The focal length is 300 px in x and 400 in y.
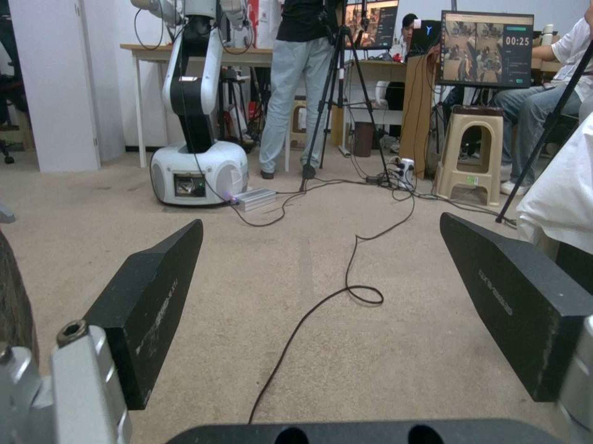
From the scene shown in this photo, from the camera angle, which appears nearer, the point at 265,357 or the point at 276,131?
the point at 265,357

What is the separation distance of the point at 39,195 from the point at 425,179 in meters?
2.482

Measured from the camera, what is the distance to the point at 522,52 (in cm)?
182.3

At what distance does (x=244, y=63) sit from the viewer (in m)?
2.319

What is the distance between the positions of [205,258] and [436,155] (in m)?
1.722

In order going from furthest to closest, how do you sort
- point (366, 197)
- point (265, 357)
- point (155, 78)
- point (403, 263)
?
1. point (155, 78)
2. point (366, 197)
3. point (403, 263)
4. point (265, 357)

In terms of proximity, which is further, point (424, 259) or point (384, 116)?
point (384, 116)

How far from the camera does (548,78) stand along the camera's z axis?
7.107 feet

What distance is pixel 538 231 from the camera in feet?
2.181

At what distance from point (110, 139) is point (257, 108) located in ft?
4.584

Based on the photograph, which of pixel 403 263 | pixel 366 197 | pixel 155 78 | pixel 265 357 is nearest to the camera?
pixel 265 357

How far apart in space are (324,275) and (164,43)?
2319mm

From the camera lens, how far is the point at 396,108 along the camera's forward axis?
2.756 metres

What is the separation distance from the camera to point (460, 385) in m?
0.697

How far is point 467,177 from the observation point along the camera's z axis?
178.3cm

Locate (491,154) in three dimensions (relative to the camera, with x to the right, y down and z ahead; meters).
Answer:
(1.124, -0.317, 1.730)

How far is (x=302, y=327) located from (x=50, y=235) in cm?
120.6

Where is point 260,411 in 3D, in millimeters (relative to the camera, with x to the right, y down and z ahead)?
(-79, 292, 630)

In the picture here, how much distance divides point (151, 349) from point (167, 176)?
160.6 cm

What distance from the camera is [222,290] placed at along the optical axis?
99.0cm

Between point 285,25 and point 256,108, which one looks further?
point 256,108

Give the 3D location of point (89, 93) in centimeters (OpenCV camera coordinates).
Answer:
(-146.4, -70.9, 208.9)

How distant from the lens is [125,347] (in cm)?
7.7
